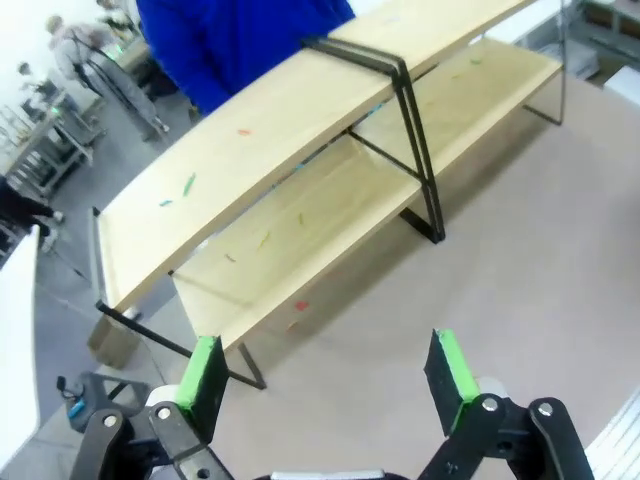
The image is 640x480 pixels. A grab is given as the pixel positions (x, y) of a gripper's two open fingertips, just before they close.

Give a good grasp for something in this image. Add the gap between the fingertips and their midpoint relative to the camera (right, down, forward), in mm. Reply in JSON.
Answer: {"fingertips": [[337, 72], [370, 42]], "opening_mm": 72, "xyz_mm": [42, -235, 408]}

